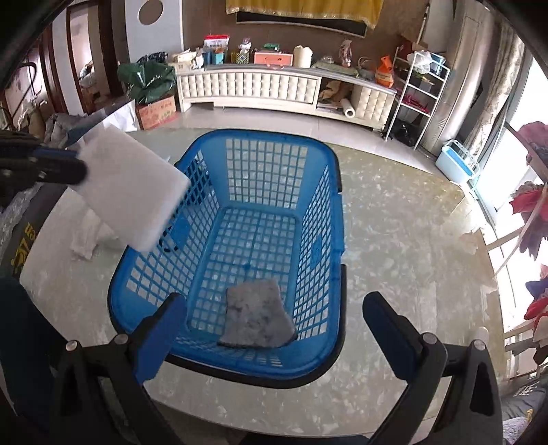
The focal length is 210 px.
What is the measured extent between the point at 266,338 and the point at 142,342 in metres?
0.174

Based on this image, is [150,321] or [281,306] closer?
[150,321]

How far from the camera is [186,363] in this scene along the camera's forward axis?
0.106m

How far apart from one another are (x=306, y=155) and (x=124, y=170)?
21.9 cm

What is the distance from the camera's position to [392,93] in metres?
1.078

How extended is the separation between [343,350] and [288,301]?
9.8 cm

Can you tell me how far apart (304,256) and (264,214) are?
0.109 m

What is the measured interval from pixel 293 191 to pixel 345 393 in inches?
11.57

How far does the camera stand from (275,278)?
282 millimetres

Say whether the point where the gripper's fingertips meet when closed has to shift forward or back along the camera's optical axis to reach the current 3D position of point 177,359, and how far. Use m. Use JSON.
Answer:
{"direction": "back", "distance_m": 0.022}

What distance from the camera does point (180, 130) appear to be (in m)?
0.495

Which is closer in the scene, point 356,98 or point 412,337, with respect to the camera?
point 412,337

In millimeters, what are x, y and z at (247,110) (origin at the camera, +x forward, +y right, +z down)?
(1417, -216, -948)

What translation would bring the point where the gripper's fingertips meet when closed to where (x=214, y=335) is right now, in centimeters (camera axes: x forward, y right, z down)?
(9.9, -7.7, 9.1)

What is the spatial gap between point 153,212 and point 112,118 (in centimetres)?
118.6

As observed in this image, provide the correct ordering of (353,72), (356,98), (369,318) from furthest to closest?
(356,98)
(353,72)
(369,318)

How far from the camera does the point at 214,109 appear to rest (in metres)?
1.428

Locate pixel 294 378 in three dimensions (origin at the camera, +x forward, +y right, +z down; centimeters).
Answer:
(10.6, 1.1, 8.9)

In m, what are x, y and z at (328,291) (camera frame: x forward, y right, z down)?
(0.153, 0.041, 0.045)

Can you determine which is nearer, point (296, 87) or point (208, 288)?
point (208, 288)

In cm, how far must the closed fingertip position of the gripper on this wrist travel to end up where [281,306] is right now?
12.6

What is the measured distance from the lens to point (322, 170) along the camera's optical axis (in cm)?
25.3

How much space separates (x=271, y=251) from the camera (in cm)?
30.7

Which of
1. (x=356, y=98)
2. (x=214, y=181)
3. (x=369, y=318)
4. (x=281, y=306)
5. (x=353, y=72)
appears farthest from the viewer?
(x=356, y=98)

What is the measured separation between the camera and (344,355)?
0.221 metres

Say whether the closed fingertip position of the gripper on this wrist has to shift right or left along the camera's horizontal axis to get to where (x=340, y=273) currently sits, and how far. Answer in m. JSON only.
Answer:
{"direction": "right", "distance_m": 0.049}

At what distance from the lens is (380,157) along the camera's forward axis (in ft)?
1.537
